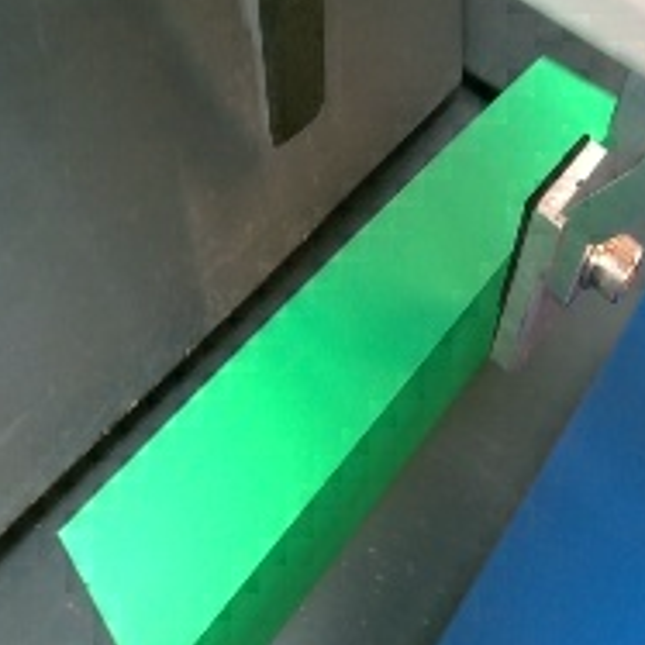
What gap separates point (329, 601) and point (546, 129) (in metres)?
0.136

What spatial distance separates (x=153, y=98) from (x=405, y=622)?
0.141 metres

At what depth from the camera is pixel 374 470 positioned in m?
0.146

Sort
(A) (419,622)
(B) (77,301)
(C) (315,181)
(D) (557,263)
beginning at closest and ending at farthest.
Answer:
(D) (557,263), (A) (419,622), (B) (77,301), (C) (315,181)

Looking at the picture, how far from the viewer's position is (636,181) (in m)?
0.091

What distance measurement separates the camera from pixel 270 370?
0.459 feet

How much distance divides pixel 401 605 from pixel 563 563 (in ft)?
0.161

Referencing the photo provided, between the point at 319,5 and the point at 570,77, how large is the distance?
102 millimetres

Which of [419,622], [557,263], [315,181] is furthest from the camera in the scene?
[315,181]

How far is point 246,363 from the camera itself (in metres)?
0.141

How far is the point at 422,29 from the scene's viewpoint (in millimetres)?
233

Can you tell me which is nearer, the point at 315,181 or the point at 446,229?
the point at 446,229

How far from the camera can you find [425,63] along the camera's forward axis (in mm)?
234

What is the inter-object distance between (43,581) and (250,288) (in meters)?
0.090

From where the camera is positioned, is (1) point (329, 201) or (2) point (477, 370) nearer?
(2) point (477, 370)

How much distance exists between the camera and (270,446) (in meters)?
0.129

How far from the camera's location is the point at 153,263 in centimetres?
17.5

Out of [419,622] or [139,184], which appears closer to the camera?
[419,622]

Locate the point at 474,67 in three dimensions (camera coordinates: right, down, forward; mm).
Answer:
(72, -91, 250)

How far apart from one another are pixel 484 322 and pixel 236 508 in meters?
0.086

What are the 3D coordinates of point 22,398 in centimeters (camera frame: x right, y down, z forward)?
(-8.4, 1.6, 15.6)

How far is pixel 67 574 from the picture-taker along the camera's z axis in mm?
155

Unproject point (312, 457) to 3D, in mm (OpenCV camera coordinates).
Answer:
(-2, 24, 127)
